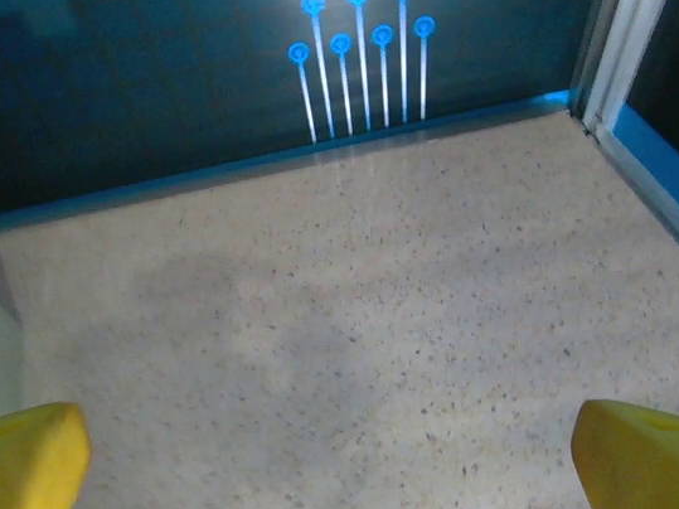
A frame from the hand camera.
Relative to the camera, the spot at (527, 10) is deeper than the spot at (57, 344) by 79mm.
Relative to the camera, the spot at (171, 345) is deeper than the spot at (22, 493) by 271mm.
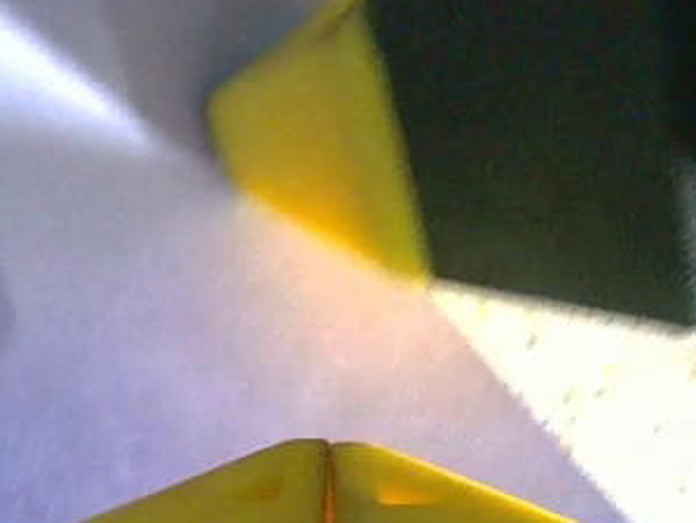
Relative to the camera, the spot at (523, 446) is deeper than the spot at (195, 374) by 39mm.
Relative to the camera, the spot at (298, 184) is deeper than the spot at (563, 26) by 26mm.
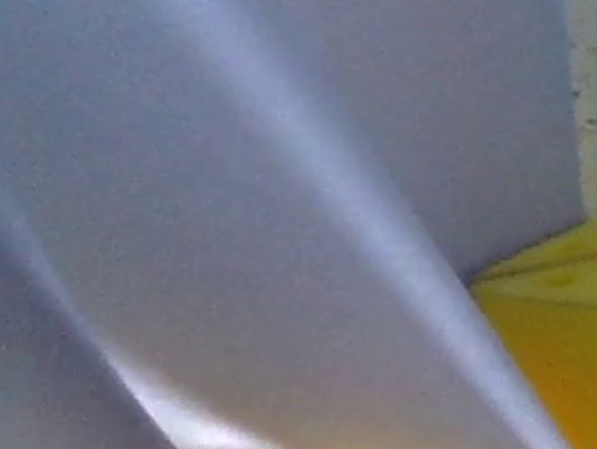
Relative to the camera, the spot at (582, 171) is deeper than the spot at (209, 126) by 28mm.
